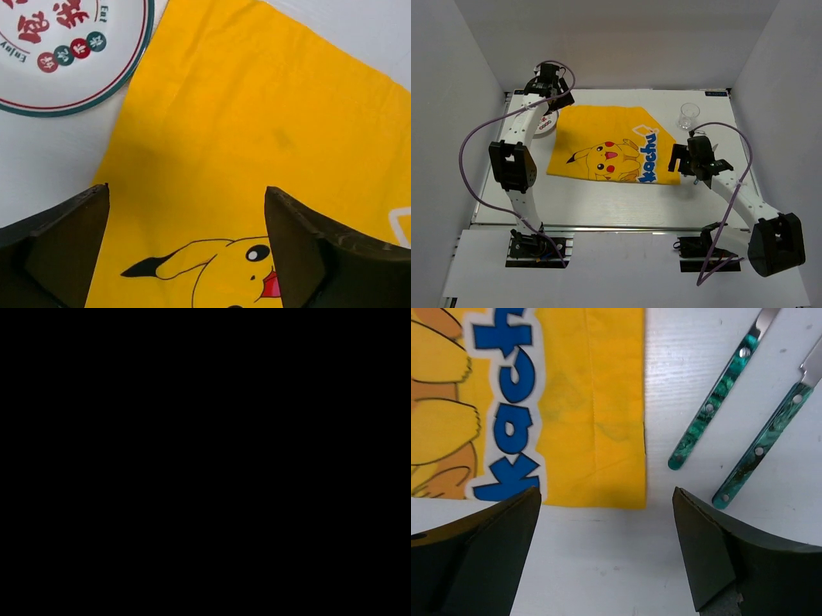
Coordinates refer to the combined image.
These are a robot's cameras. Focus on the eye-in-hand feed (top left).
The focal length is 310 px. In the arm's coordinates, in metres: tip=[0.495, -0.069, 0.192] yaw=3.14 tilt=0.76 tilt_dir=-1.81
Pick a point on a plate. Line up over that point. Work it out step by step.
Plate: at (48, 33)
Where the gripper would land: (157, 151)
Gap right in the picture ≈ -0.098 m
Gap up in the picture ≈ 0.112 m
Picture right, in the arm's axes = (cos(yaw), sin(yaw)) = (cos(3.14), sin(3.14)) = (-1.000, 0.002)
Picture up, in the arm's axes = (-sin(yaw), cos(yaw)) = (-0.002, -1.000)
Move = gap right × picture right + gap up × picture up = -0.098 × (-1.000, 0.002) + 0.112 × (-0.002, -1.000) = (0.098, -0.112) m
Goal = tip + move = (0.495, -0.069) + (0.098, -0.112) = (0.593, -0.181) m
Distance to move = √(0.098² + (-0.112)²) = 0.149 m
Lined up before moving (within 0.02 m)? 0.149 ≥ 0.02, so no
